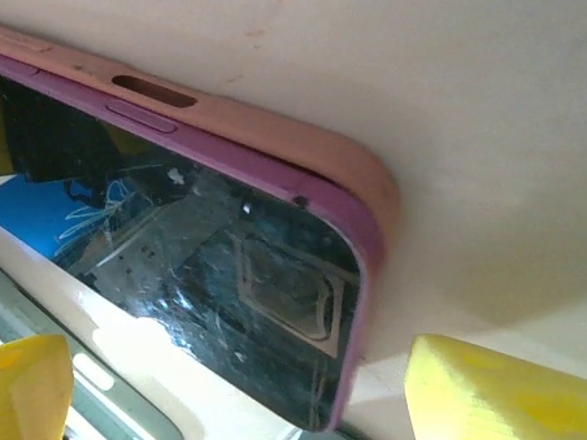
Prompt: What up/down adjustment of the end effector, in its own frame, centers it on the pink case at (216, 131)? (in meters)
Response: 0.038 up

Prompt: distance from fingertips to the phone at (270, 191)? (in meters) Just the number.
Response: 0.033

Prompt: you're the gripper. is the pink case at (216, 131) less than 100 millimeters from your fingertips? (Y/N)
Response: Y

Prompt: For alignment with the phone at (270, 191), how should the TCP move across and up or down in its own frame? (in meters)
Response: 0.005 right, 0.033 up

